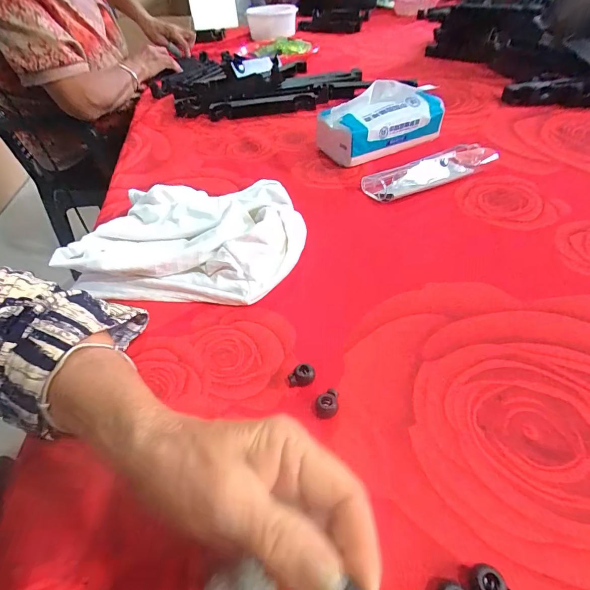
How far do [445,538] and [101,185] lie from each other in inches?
37.81

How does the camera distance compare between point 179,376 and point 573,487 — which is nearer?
point 573,487

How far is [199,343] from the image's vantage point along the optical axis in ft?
0.946

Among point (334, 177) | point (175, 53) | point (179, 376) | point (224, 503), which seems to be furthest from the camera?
point (175, 53)

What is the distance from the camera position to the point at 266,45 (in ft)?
3.253

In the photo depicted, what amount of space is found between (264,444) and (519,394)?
0.177 m

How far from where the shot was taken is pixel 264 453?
6.33 inches

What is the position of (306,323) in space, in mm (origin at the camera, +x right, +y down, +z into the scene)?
(10, 24, 295)

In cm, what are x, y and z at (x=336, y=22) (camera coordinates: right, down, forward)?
(13.6, -90.4, 116.4)

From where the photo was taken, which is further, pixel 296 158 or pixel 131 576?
pixel 296 158

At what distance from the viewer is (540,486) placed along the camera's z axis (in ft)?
0.640

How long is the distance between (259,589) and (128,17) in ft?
3.935

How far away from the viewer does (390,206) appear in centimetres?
39.8

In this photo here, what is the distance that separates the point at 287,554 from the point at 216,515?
0.031 m

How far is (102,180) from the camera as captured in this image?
2.802 feet

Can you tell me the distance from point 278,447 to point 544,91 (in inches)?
26.60

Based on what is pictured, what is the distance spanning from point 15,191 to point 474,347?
190.7 cm

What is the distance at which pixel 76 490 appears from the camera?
0.214 m

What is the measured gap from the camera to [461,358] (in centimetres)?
25.6

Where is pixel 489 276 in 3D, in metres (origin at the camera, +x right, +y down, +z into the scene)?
(0.169, -0.016, 0.306)

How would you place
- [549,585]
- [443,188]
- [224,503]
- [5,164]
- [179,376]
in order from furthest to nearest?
[5,164]
[443,188]
[179,376]
[549,585]
[224,503]

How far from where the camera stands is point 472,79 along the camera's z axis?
66.5cm

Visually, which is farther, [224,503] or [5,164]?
[5,164]
